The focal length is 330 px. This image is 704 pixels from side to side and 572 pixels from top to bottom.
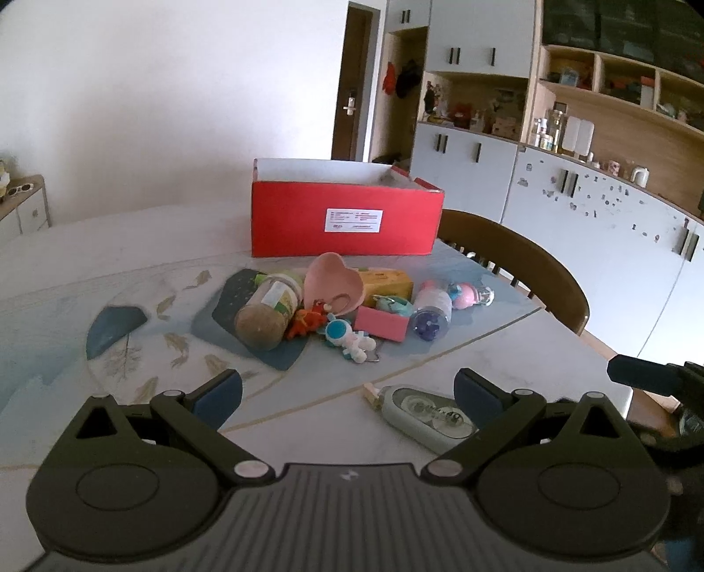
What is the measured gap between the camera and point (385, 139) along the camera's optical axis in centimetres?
292.6

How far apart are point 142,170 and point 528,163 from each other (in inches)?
78.17

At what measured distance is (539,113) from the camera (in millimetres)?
1587

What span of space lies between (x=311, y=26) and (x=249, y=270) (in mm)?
1233

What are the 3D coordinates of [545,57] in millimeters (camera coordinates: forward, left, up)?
(1360, -1218, 1441)

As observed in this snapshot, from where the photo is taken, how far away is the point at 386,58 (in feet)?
8.057

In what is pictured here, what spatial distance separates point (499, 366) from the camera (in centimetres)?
28.2

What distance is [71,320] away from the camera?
258 mm

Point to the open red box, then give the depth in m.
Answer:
(345, 219), 0.430 m

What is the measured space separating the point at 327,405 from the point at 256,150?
123.6 centimetres

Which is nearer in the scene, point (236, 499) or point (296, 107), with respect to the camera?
point (236, 499)

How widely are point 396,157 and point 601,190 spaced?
2037mm

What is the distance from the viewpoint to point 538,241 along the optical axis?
5.635 ft

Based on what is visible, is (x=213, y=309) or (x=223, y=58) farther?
(x=223, y=58)

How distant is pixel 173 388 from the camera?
0.713ft

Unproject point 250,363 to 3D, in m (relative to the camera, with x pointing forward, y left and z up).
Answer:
(0.255, 0.080, -0.058)

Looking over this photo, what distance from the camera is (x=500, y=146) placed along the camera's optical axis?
1.788 meters

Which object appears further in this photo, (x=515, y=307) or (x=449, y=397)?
(x=515, y=307)
